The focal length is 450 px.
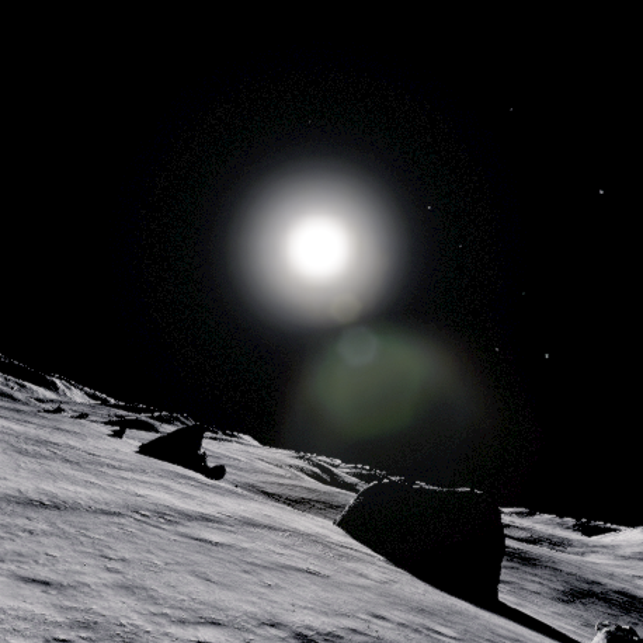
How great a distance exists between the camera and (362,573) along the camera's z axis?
56.5 feet

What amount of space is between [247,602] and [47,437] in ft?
130

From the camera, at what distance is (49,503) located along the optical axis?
16.7m

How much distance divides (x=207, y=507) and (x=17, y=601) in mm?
17197

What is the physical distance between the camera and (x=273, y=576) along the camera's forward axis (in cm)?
1357

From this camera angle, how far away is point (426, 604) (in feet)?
48.6

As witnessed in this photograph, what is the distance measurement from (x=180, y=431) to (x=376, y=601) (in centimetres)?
6319

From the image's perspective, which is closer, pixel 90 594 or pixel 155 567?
pixel 90 594

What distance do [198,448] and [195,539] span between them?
5772 centimetres

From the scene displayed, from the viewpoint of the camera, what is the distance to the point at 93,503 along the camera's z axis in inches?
727

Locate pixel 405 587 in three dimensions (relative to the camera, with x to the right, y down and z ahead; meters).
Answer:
(3.21, 10.11, 16.62)

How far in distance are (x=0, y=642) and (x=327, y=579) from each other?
1044cm

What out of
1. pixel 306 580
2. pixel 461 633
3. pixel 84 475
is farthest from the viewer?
pixel 84 475

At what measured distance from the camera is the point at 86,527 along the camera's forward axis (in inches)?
564

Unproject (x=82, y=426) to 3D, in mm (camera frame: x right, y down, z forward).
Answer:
(-35102, 15903, 69075)

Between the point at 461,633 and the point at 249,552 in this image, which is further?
the point at 249,552

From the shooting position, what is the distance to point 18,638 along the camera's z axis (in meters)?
6.73

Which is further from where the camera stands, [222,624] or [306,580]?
[306,580]

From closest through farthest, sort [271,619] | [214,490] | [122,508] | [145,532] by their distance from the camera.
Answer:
[271,619] < [145,532] < [122,508] < [214,490]

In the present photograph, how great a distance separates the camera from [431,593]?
56.7 ft

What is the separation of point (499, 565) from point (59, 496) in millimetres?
27351

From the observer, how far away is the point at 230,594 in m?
10.9

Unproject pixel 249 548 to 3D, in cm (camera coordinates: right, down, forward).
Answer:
(-259, 847, 1672)
